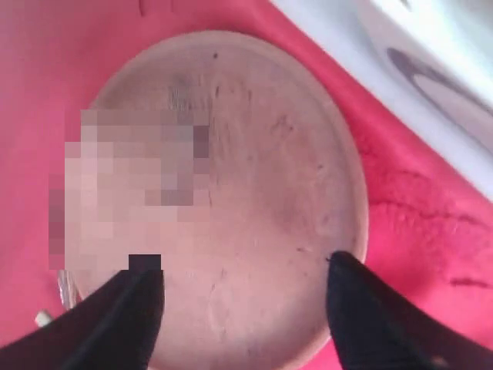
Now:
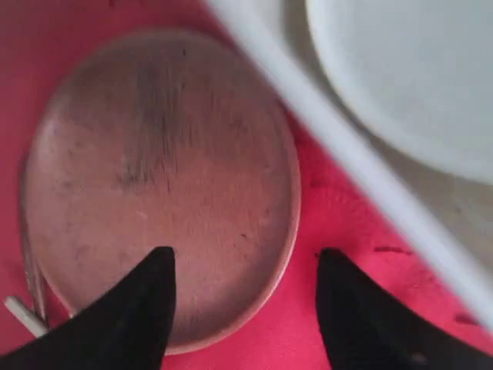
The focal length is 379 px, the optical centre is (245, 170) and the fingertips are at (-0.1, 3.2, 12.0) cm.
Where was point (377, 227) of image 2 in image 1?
[456, 254]
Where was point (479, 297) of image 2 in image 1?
out of view
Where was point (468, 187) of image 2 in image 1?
out of view
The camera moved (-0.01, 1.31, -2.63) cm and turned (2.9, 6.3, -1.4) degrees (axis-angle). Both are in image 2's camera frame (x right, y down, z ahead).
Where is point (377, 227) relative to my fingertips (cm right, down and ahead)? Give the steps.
In image 1: (456, 254)
Lens distortion: small
Corrected for the turn = (456, 254) rotated by (-2.9, -6.3, 1.4) degrees = (404, 274)
Shift in y = 274 - 227 = 47 px
Pixels from centre = 274 - 170 = 104 px
Depth = (focal length * move down - pixels from centre * move ahead) / shift = (379 * 1.31 - 104 * (-2.63)) / 47 = (496.49 - (-273.52)) / 47 = 770.01 / 47 = 16.4 cm
Right of the camera = (x - centre x) * depth / focal length = (377 - 245) * 16.4 / 379 = 5.7 cm
Down from the camera = (y - centre y) * depth / focal length = (227 - 170) * 16.4 / 379 = 2.5 cm
From the fingertips = (right, down, depth) - fingertips = (5.7, 2.5, 16.4) - (-0.1, 3.2, 12.0) = (5.8, -0.7, 4.4) cm
Would closing now pinch that exact spot? no
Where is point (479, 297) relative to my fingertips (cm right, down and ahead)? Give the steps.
In image 1: out of view, so can't triangulate
Depth by eye ≈ 14.9 cm
Right of the camera = (x - centre x) * depth / focal length = (479 - 245) * 14.9 / 379 = 9.2 cm
Down from the camera = (y - centre y) * depth / focal length = (297 - 170) * 14.9 / 379 = 5.0 cm
From the fingertips = (right, down, depth) - fingertips = (9.2, 5.0, 14.9) - (-0.1, 3.2, 12.0) = (9.3, 1.8, 2.9) cm
Would closing now pinch that exact spot? no
